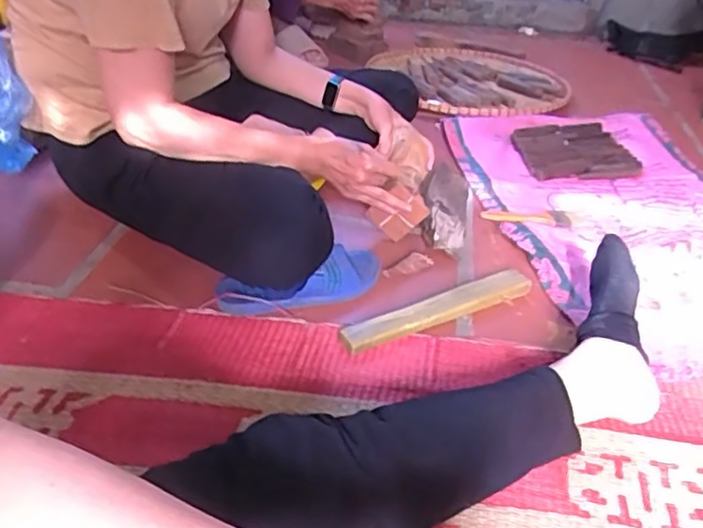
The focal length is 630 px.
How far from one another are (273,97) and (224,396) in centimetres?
59.0

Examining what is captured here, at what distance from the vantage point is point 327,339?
75.3cm

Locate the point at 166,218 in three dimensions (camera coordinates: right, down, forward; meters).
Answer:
(-0.244, -0.060, 0.848)

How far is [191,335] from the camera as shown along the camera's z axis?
75.1 centimetres

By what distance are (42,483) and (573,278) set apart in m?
0.724

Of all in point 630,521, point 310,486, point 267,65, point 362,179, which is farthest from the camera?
point 267,65

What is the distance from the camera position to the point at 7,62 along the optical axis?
2.776 ft

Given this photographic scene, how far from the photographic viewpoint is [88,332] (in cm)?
75.8

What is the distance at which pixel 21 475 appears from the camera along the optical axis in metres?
0.316

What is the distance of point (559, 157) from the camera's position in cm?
117.3

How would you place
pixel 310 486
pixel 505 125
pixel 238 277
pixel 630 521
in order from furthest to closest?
1. pixel 505 125
2. pixel 238 277
3. pixel 630 521
4. pixel 310 486

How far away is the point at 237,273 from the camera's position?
79.8cm

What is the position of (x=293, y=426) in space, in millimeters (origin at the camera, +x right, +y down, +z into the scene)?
(-46, 129, 504)

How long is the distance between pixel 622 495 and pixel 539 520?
8.9 cm

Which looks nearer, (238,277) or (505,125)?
(238,277)

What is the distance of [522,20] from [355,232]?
1232mm

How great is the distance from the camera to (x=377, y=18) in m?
1.463

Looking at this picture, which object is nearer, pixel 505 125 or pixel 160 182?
pixel 160 182

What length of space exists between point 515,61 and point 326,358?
1215 millimetres

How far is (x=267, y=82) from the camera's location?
1089mm

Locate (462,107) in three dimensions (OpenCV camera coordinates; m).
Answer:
(0.235, -0.331, 1.320)

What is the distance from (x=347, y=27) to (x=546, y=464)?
49.75 inches

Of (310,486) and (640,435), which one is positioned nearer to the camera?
(310,486)
